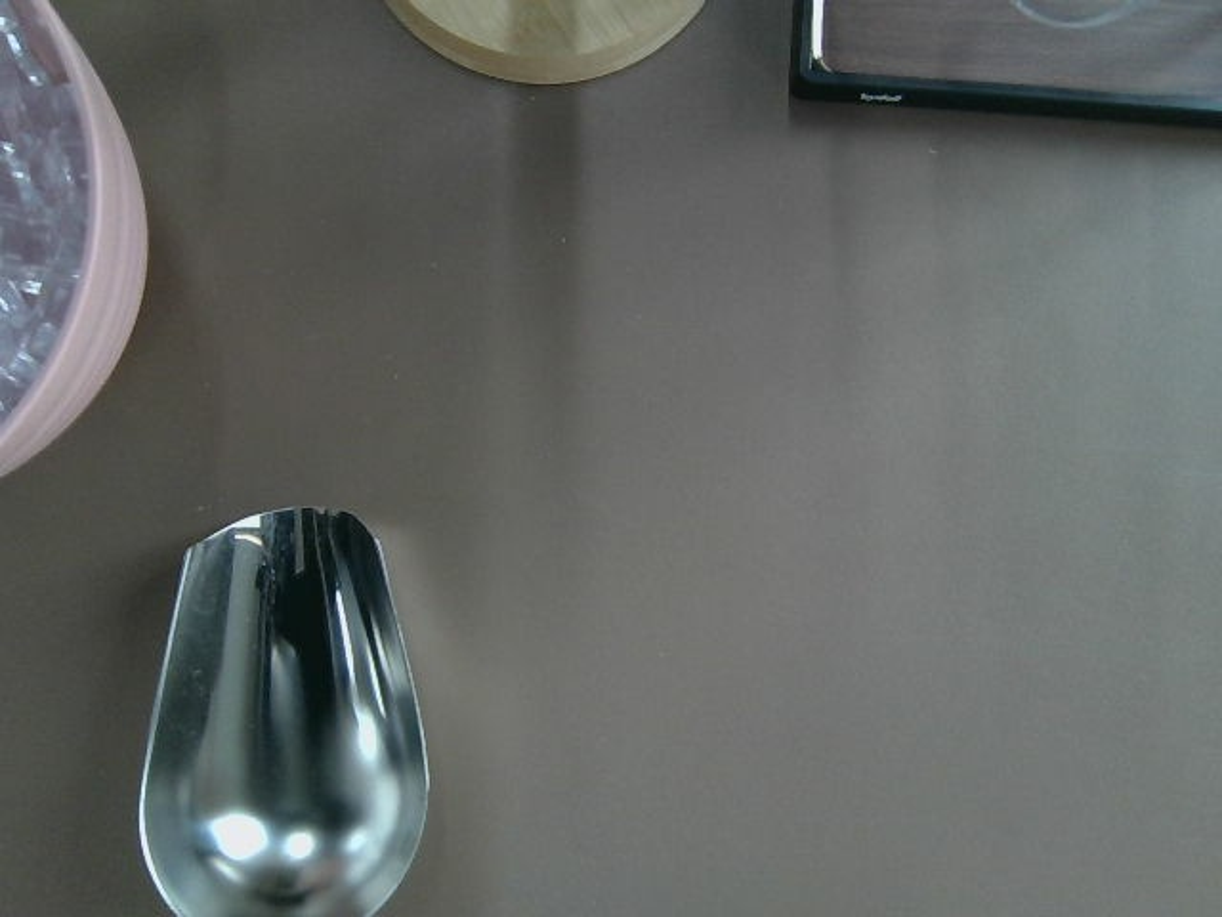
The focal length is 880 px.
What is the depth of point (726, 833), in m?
0.340
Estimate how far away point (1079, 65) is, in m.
0.342
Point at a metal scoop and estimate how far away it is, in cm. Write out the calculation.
Location: (287, 726)
Endpoints: (151, 712), (419, 712)
Size in pixels = 419 − 151 = 268 px
Actual size ≈ 9.0 cm
Distance from the camera = focal length × actual size / size in pixels = 880 × 9.0 / 268 = 29.6 cm
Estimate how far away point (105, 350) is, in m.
0.270
